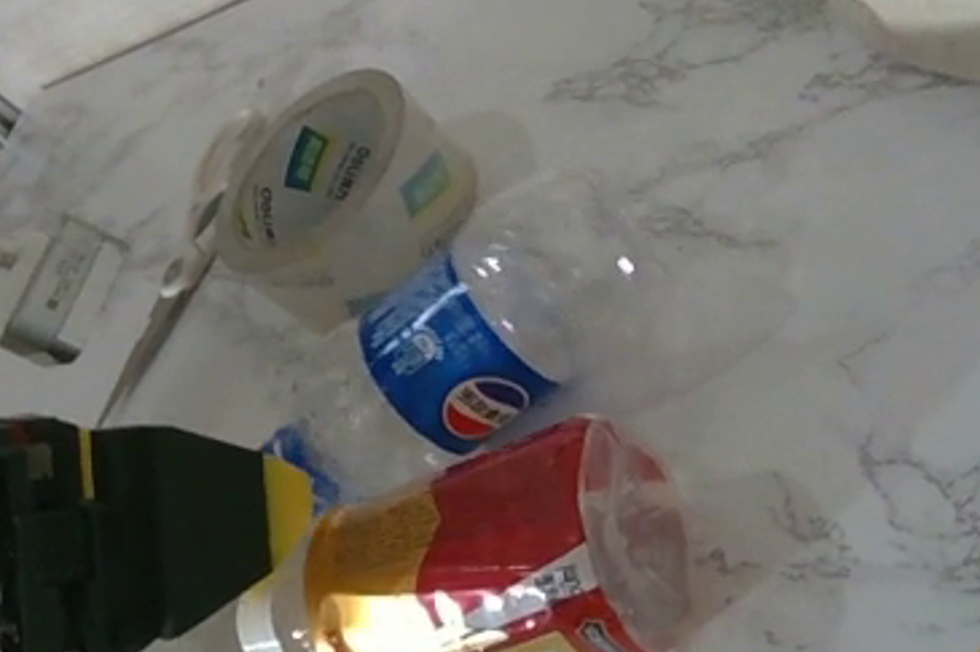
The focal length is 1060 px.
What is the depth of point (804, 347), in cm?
30.1
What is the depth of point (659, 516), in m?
0.280
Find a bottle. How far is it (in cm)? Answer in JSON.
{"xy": [522, 572], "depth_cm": 24.6}
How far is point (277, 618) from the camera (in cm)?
30.7
